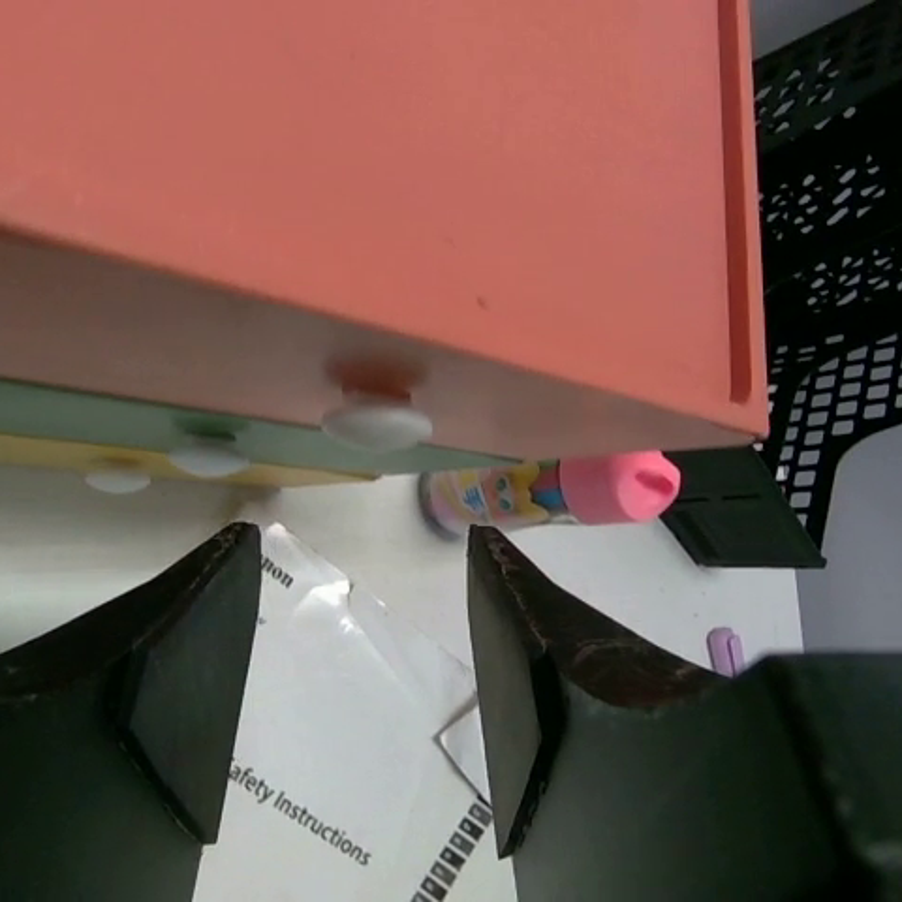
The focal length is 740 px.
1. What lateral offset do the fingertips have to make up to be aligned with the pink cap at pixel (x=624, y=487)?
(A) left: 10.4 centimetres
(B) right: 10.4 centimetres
B
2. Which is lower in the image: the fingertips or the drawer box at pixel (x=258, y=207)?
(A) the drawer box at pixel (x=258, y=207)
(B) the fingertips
B
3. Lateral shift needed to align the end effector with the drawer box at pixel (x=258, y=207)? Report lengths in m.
left: 0.010 metres
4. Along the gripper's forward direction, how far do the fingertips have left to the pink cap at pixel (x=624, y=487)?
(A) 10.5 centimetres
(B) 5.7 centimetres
A
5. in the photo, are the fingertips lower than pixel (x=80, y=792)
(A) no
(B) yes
A
